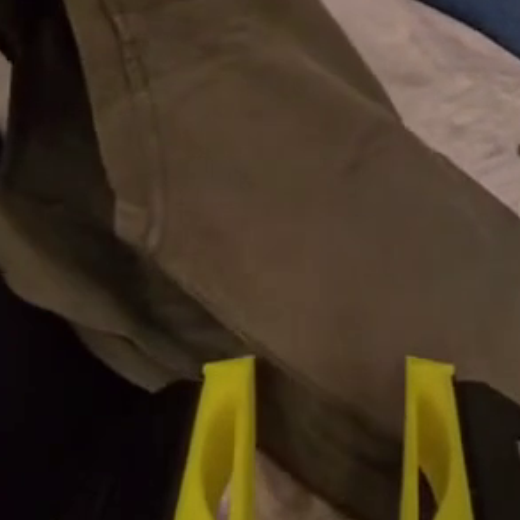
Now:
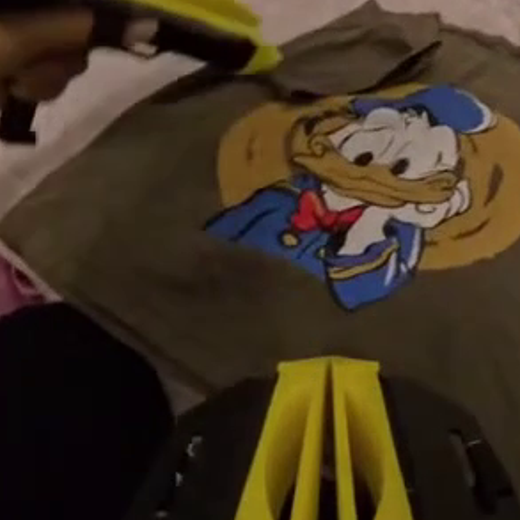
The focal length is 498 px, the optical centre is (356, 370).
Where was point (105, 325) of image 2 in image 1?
out of view
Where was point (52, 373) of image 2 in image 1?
out of view
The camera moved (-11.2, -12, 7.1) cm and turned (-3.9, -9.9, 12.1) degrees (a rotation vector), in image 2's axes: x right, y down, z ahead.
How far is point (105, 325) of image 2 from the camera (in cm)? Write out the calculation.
In image 1: out of view, so can't triangulate
Depth ~ 25.3 cm
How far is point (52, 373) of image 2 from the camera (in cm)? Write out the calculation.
In image 1: out of view, so can't triangulate
Depth ~ 22.8 cm
